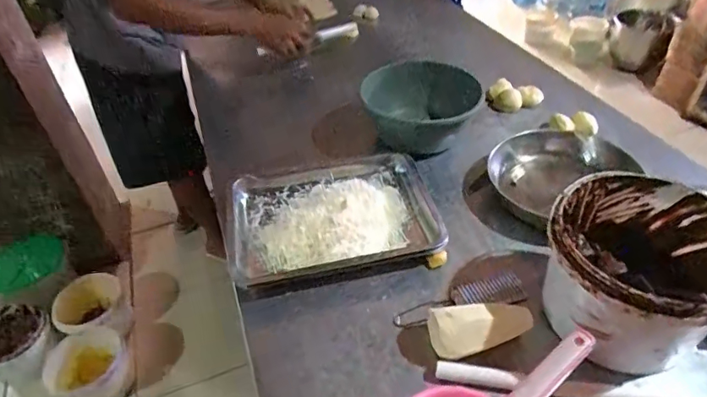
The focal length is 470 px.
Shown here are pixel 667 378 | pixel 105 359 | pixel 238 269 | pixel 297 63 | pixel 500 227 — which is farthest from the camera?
pixel 105 359

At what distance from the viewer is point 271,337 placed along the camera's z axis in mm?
690

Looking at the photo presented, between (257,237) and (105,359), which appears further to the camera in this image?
(105,359)

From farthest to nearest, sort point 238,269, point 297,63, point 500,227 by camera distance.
point 297,63, point 500,227, point 238,269

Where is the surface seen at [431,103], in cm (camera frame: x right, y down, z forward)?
(18.2, -22.2, 110.1)

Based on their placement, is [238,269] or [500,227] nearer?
[238,269]

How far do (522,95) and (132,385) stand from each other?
1.438 m

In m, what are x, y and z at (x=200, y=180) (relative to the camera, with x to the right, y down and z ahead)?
(-0.709, -0.084, 2.194)

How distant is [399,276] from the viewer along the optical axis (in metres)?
0.752

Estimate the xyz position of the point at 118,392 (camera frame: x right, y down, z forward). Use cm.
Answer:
(-74.8, 61.9, 150.6)

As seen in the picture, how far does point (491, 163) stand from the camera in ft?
2.960

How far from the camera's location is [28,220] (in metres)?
1.765

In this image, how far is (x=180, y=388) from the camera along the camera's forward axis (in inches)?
62.63

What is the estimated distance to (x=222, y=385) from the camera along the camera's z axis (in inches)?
62.77

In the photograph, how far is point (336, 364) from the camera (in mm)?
661

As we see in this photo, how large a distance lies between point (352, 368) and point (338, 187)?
338 mm

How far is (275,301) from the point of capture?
0.722 metres

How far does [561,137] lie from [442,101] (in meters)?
0.286

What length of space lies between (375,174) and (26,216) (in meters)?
1.501

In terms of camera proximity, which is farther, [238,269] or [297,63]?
[297,63]

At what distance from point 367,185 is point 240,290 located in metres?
0.300

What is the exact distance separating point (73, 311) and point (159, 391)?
43.1cm

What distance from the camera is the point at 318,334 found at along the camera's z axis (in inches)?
27.21
